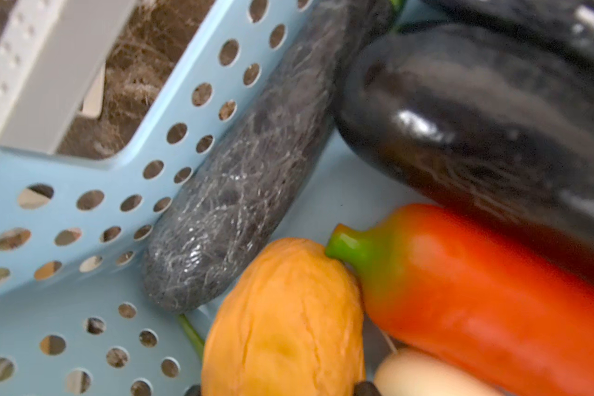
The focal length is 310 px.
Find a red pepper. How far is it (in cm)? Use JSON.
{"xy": [461, 291], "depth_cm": 8.4}
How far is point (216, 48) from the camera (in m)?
0.09
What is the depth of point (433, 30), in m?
0.09
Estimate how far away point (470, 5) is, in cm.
8.5
